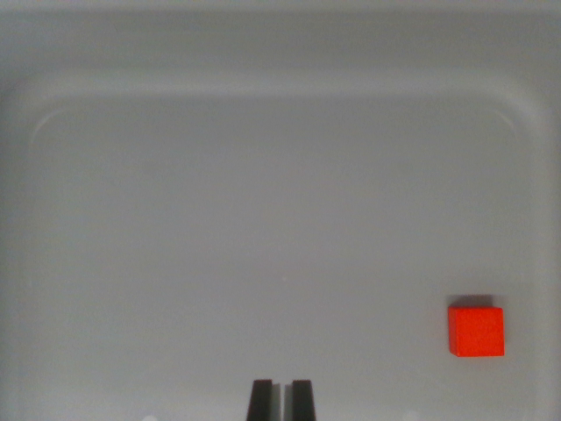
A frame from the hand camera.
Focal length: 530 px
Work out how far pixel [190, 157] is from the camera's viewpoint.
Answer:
506 mm
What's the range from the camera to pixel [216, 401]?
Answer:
496 mm
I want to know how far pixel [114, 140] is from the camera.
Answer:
504 mm
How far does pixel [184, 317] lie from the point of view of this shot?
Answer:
499 mm
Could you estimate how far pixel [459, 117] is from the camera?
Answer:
518 mm
